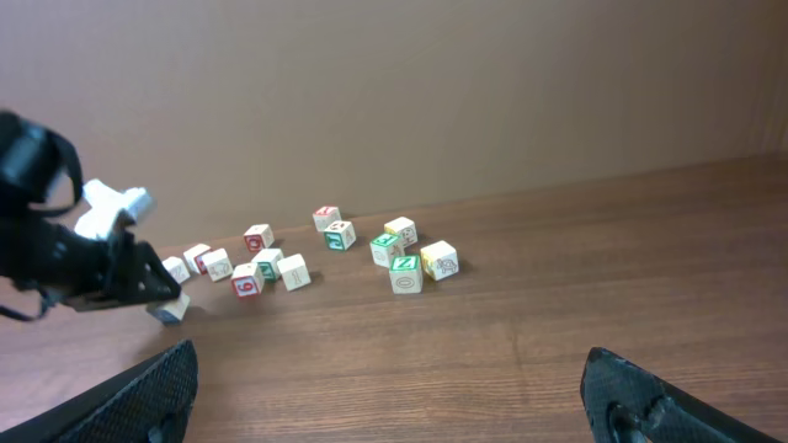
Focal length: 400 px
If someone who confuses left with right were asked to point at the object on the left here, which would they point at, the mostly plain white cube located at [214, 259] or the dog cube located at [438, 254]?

the dog cube

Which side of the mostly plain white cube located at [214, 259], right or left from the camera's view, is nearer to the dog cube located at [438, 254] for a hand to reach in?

right

